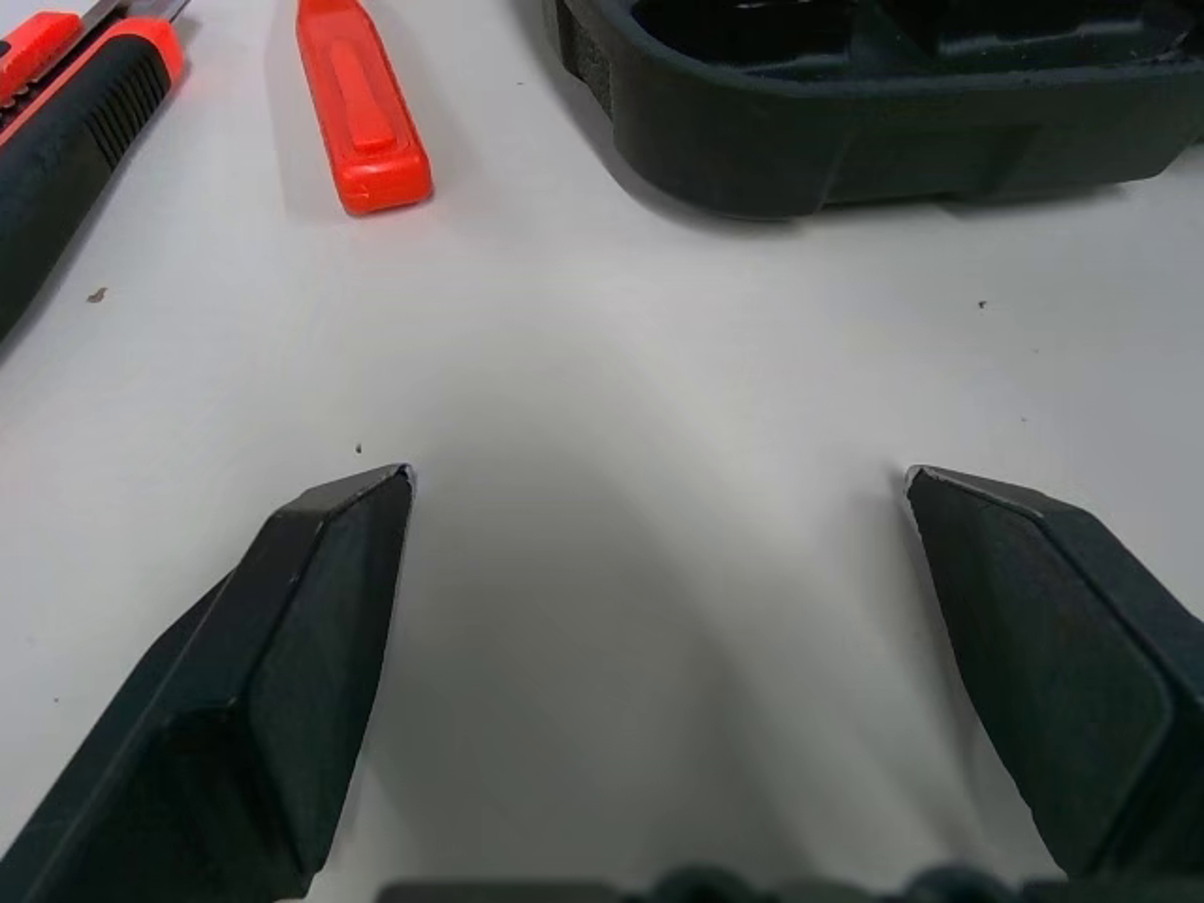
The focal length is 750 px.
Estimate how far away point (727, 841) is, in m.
0.081
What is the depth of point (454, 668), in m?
0.091
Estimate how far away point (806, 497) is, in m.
0.105
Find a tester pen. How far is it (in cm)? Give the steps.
Location: (362, 113)
Endpoints: (317, 113), (402, 90)
Apparent size = sqrt((402 - 317)**2 + (113 - 90)**2) = 88 px
Real size ~ 1.7 cm
Distance = focal length * real size / apparent size = 750 * 1.7 / 88 = 14.5 cm
